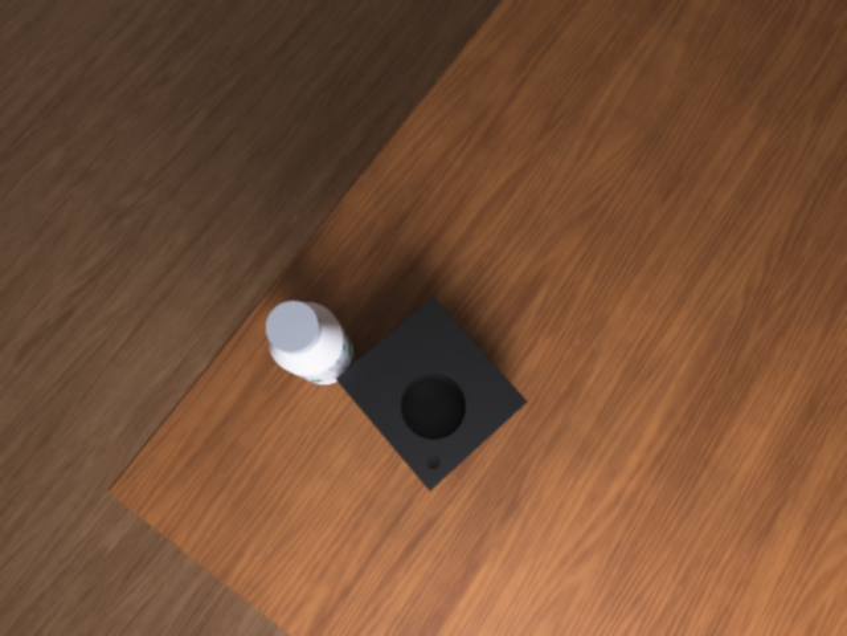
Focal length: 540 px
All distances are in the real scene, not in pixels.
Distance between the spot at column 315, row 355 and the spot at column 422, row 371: 87 millimeters
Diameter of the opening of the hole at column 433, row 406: 46 millimeters
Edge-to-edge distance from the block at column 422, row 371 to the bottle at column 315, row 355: 4 millimeters
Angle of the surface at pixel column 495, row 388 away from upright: 90 deg
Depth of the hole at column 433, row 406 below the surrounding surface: 36 millimeters
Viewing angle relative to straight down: 11 deg
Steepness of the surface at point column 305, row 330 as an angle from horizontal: 0 deg
